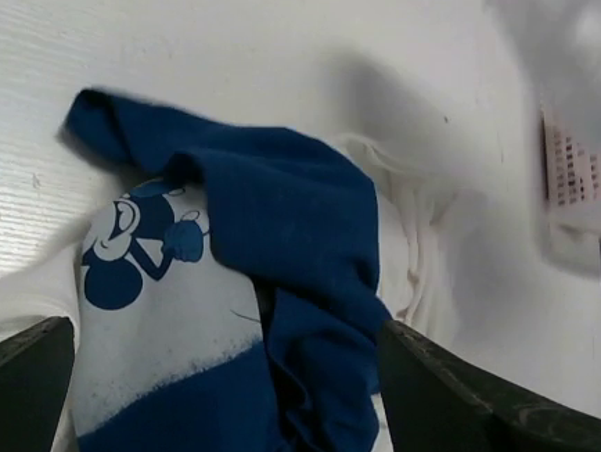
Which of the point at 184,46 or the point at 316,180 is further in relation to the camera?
the point at 184,46

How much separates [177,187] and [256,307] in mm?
73

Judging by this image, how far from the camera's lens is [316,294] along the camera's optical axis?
27.8 cm

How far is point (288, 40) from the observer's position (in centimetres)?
41.2

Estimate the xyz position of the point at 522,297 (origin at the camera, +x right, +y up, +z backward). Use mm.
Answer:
(241, -79, -615)

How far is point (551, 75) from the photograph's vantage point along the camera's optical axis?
0.329 metres

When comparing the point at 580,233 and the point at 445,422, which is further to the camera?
the point at 580,233

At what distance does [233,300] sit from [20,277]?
9.5 cm

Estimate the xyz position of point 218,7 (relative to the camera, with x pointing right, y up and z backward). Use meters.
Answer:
(-0.055, 0.144, -0.368)

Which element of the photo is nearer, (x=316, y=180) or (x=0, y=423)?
(x=0, y=423)

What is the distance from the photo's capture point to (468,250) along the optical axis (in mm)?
549

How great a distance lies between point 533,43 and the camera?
0.335m

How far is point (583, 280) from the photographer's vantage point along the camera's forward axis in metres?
0.747

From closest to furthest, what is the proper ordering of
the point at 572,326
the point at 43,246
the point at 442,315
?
the point at 43,246
the point at 442,315
the point at 572,326

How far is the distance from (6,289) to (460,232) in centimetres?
42.9

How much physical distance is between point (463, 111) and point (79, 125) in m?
0.414

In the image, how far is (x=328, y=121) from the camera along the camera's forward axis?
430 millimetres

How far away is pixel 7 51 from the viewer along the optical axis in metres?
0.264

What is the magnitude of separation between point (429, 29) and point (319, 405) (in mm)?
419

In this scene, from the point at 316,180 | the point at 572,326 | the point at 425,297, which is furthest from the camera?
the point at 572,326

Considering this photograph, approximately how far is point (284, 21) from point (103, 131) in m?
0.184

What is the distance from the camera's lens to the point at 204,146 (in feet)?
0.983

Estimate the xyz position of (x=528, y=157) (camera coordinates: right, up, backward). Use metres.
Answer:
(0.265, 0.079, -0.674)
